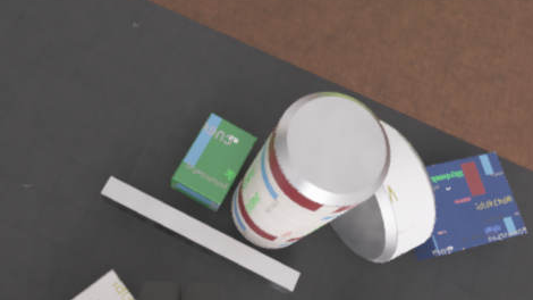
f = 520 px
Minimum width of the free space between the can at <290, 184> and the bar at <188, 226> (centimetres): 0.7
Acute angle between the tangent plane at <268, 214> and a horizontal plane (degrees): 90
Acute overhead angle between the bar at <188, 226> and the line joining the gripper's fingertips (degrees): 24
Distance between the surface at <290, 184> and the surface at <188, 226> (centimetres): 11.3
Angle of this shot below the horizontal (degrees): 67
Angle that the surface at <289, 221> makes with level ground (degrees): 90
